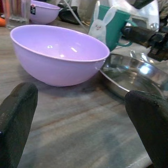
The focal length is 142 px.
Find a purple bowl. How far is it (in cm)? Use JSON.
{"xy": [60, 53], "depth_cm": 26.2}
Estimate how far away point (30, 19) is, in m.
0.503
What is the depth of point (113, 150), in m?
0.146
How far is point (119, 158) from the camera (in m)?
0.140
